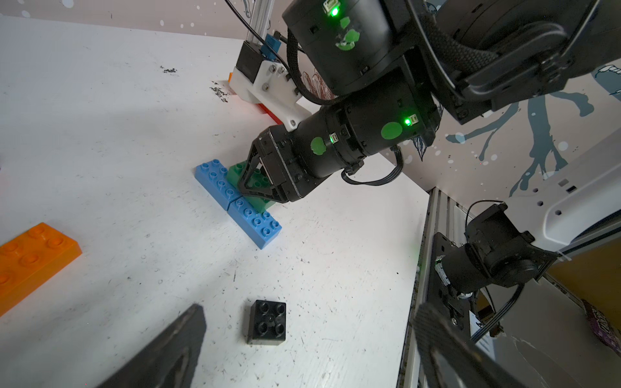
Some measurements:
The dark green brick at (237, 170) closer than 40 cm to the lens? yes
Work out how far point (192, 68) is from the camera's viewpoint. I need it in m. ~0.453 m
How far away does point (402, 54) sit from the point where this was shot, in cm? ~13.4 cm
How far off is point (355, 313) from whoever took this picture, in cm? ~27.3 cm
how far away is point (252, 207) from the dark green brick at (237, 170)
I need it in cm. ~4.8 cm
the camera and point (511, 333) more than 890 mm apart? no
